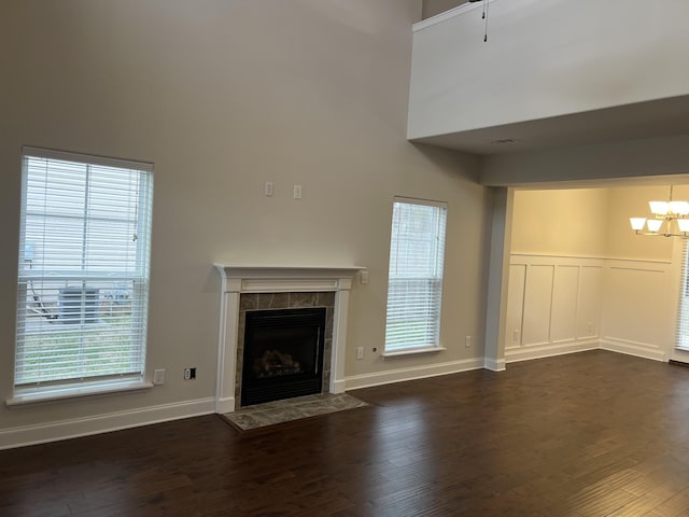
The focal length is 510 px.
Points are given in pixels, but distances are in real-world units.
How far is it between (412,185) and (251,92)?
204cm

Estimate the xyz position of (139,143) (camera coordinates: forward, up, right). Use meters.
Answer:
(3.75, 0.84, -1.51)

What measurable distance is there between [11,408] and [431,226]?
13.9ft

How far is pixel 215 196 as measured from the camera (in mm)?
4141

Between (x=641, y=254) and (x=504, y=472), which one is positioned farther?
(x=641, y=254)

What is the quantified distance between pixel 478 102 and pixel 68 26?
3.26m

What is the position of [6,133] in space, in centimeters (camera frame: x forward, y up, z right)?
(326, 80, -217)

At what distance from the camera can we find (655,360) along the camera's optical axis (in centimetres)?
738

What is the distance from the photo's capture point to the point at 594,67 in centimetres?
373

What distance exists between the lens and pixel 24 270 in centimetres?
340

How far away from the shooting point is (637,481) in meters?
3.41

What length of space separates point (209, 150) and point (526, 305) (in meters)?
4.80

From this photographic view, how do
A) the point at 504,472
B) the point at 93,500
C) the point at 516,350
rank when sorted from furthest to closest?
1. the point at 516,350
2. the point at 504,472
3. the point at 93,500

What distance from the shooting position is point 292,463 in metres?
3.40

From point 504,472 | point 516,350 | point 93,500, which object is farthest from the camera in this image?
point 516,350

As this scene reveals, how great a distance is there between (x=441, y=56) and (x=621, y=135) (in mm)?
1794

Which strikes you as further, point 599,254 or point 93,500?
point 599,254

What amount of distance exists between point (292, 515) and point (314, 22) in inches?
157

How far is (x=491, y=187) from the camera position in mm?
6266

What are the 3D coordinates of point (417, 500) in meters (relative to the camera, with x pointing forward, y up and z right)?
(3.01, -1.43, 0.43)

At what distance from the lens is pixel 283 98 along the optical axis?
4.45 metres

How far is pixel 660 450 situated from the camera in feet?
13.0

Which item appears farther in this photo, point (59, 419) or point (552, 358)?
point (552, 358)
